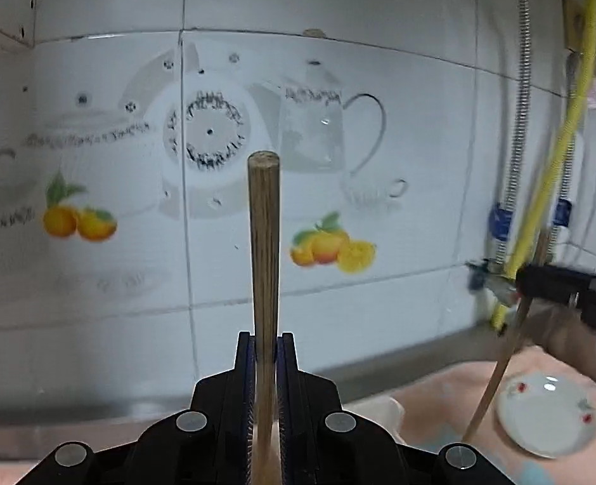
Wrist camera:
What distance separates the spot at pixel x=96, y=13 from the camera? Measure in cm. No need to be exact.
~24 cm
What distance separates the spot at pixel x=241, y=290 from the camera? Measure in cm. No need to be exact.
~37 cm
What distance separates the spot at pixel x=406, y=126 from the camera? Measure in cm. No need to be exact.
~38 cm
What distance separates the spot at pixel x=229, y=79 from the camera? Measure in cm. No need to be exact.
~30 cm
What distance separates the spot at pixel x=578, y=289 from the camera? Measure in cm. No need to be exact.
~15 cm
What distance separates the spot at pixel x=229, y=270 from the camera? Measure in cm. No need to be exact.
~36 cm
